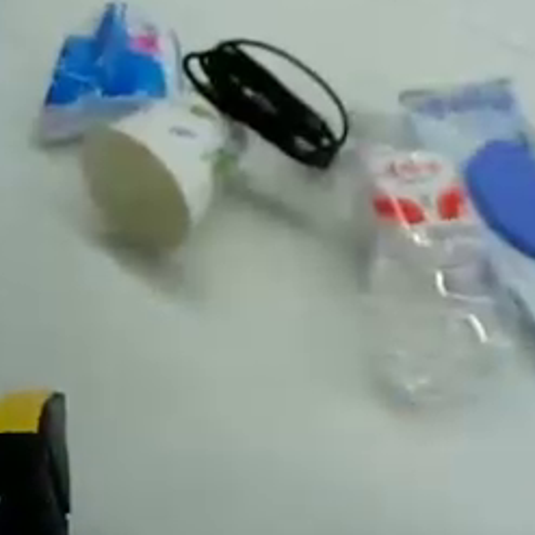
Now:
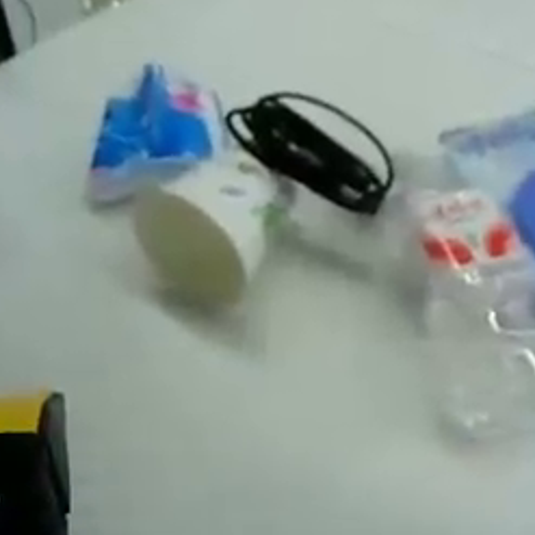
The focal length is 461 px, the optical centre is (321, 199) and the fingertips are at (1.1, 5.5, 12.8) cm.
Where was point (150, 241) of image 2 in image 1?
[97, 181]
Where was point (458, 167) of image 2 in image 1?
[415, 128]
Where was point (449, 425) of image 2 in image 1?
[389, 387]
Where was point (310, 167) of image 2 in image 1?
[264, 114]
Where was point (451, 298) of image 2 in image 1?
[399, 258]
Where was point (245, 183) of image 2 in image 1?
[197, 125]
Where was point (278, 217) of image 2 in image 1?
[228, 164]
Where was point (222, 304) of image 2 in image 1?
[164, 247]
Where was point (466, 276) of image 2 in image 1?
[416, 236]
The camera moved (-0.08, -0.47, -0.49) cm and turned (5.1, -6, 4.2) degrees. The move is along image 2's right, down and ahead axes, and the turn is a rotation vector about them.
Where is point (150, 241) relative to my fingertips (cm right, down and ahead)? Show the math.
In image 1: (97, 181)
Lens distortion: too large to triangulate
Estimated depth ≈ 23.3 cm
Right of the camera ≈ -9.1 cm
Down from the camera ≈ 2.3 cm
From the fingertips = (right, down, depth) - fingertips = (-9.1, 2.3, 23.3) - (1.1, 5.5, 12.8) = (-10.2, -3.2, 10.5) cm
Would the fingertips close on that exact spot? no
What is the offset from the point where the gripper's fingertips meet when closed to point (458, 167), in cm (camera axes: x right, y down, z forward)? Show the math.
In image 1: (415, 128)
Lens distortion: small
Without the rotation = (415, 128) rotated by (-5.1, 6, -4.2) degrees = (461, 160)
Shift in y = 160 - 167 = -7 px, too small to triangulate
Estimated depth ≈ 31.2 cm
Right of the camera ≈ 9.6 cm
Down from the camera ≈ -2.2 cm
From the fingertips = (right, down, depth) - fingertips = (9.6, -2.2, 31.2) - (1.1, 5.5, 12.8) = (8.5, -7.7, 18.4) cm
Would the fingertips close on that exact spot? no
